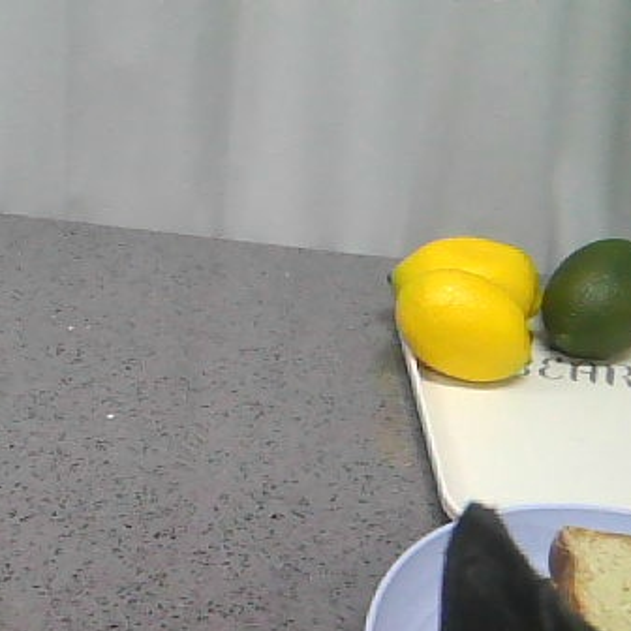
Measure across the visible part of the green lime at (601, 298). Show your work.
Actual span ≈ 7.6 cm
Edge pixels: (573, 356), (630, 242)
Span in pixels = sqrt((630 - 573)^2 + (356 - 242)^2) = 127 px
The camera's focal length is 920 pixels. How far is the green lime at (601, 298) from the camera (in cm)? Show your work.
Distance = focal length * actual span / span in pixels = 920 * 7.6 / 127 = 55.1 cm
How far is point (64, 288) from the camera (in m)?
0.620
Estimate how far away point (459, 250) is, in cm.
56.5
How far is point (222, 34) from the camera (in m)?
0.646
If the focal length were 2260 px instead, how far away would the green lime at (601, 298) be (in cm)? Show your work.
Distance = focal length * actual span / span in pixels = 2260 * 7.6 / 127 = 135.2 cm
